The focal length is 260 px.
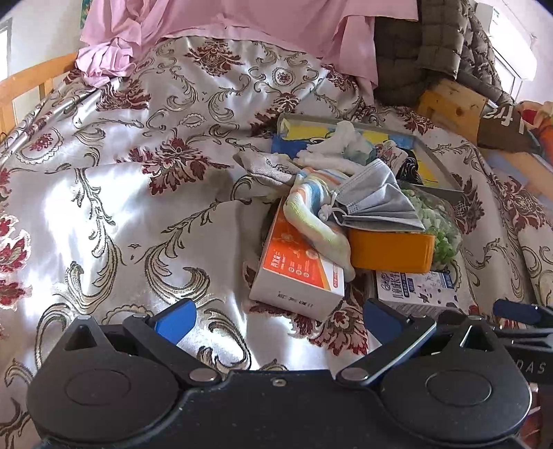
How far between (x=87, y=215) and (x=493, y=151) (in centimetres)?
81.7

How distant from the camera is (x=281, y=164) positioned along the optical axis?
0.963 ft

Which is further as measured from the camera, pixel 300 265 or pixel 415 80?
pixel 415 80

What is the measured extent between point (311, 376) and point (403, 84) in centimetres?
91.6

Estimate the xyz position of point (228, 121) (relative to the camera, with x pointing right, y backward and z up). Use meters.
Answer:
(-0.108, -0.499, 0.246)

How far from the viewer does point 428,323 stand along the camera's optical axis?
3.05 inches

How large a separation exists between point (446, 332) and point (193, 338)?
0.565ft

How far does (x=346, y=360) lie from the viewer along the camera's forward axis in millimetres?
205

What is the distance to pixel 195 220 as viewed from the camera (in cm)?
27.4

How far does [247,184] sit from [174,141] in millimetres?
164

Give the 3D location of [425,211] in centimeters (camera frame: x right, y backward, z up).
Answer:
(21.0, -33.0, 3.9)

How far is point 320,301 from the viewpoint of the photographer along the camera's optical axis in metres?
0.225

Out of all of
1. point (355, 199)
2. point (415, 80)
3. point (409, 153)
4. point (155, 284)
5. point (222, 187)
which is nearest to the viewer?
point (155, 284)

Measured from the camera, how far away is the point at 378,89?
72.8cm

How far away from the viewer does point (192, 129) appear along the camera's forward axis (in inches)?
17.17

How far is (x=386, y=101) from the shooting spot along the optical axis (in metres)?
0.740

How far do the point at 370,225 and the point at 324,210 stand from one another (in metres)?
0.051

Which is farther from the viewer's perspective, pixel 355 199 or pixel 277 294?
pixel 355 199

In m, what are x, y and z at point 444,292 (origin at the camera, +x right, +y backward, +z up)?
(0.195, -0.256, -0.064)

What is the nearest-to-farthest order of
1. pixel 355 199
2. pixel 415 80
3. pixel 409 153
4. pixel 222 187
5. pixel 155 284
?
1. pixel 155 284
2. pixel 355 199
3. pixel 222 187
4. pixel 409 153
5. pixel 415 80

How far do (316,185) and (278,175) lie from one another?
4.0cm

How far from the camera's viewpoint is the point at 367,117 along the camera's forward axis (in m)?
0.680

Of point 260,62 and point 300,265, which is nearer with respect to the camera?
point 300,265
